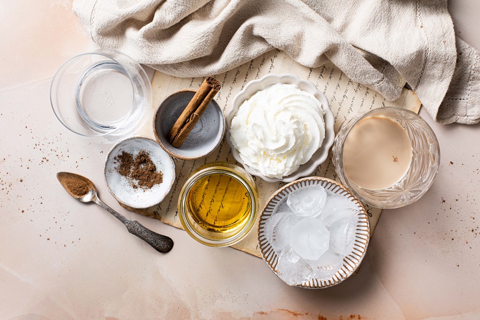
Question: Before I do anything, I need to know how wide the ceramic bowl with rim at pixel <359, 234> is.
Answer: 9.8 centimeters.

Question: Checking: how far is the handwritten script paper from my camera right now?
Answer: 42.8 centimeters.

Question: I want to know how far the ceramic bowl with rim at pixel <359, 234> is from the camera.
Answer: 39.4 centimeters.

Question: need width of the bowl of ice cubes at pixel <313, 233>
Answer: 9.9 centimeters.

